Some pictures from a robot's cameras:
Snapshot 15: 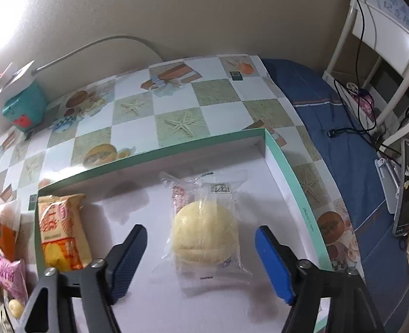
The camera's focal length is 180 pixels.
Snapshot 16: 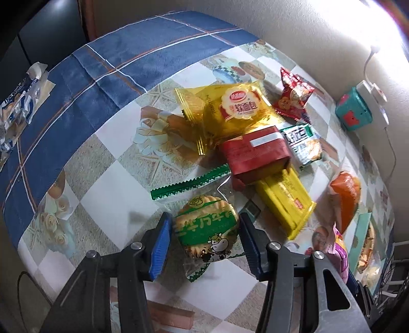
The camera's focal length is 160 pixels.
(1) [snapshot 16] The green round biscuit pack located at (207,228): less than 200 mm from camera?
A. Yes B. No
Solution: A
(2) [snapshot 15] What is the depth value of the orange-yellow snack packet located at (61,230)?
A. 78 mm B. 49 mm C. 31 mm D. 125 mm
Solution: D
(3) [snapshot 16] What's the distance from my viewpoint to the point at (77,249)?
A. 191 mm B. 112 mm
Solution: B
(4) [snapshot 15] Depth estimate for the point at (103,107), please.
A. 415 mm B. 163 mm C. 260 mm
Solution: C
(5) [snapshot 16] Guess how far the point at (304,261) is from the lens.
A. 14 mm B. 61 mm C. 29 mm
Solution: B
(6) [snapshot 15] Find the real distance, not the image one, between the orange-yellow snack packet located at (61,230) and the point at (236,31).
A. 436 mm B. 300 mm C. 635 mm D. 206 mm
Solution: A
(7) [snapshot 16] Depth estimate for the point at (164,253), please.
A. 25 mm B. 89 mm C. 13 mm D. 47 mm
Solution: B
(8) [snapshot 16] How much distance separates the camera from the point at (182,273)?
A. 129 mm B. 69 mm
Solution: A
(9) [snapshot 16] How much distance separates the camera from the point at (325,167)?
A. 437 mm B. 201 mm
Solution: B
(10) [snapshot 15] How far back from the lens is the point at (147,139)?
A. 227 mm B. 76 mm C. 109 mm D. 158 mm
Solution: A
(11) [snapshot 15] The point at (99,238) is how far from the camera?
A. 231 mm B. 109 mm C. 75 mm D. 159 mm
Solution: D
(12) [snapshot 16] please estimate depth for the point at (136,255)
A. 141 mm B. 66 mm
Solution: B
